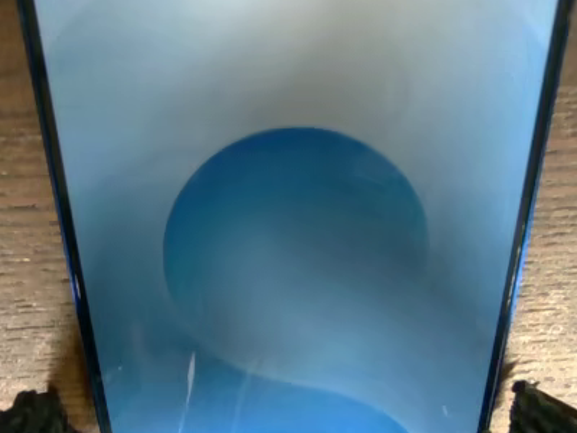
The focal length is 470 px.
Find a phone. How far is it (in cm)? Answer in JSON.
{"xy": [296, 132], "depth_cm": 7.4}
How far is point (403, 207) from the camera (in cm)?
7.9
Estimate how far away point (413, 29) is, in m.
0.070
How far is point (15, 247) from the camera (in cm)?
8.4
